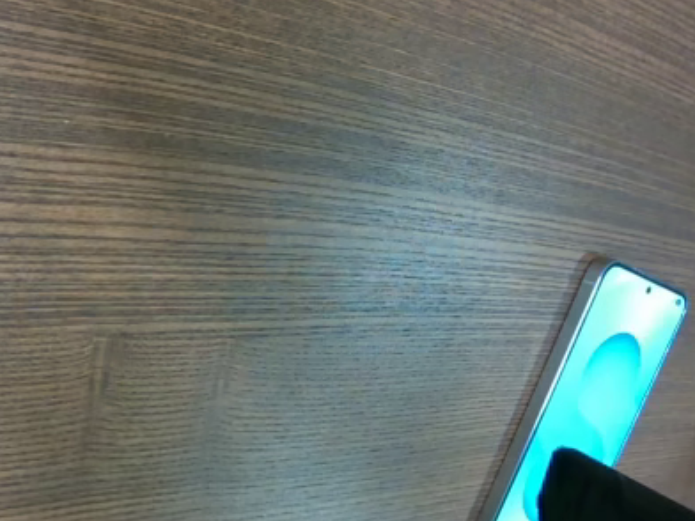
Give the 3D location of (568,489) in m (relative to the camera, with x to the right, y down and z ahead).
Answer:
(0.033, 0.035, 0.093)

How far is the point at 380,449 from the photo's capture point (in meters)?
0.209

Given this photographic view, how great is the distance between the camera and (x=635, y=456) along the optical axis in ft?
1.030

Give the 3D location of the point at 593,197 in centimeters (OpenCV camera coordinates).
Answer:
(9.4, -2.4, 24.0)

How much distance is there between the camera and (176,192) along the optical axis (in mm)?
145

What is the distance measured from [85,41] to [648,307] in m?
0.245

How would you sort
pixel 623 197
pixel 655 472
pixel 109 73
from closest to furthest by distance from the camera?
pixel 109 73 < pixel 623 197 < pixel 655 472

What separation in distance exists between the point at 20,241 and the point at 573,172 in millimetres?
193

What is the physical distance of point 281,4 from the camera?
0.490ft

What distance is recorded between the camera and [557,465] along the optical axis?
3.79 inches

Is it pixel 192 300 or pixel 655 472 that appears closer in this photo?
pixel 192 300

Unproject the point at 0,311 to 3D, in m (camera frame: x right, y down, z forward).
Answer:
(-0.083, 0.012, 0.127)

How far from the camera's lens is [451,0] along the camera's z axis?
179 mm

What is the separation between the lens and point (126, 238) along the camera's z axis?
14.0 cm

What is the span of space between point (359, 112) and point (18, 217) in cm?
9.7

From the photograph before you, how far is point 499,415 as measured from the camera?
0.243 m

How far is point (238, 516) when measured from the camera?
0.181m

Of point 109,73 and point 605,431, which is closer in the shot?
point 109,73

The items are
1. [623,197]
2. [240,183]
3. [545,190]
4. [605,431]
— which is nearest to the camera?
[240,183]

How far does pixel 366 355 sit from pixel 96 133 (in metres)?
0.110

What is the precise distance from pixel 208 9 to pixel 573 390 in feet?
0.680

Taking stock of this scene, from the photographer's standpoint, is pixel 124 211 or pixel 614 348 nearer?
pixel 124 211

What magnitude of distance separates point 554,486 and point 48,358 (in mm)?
116
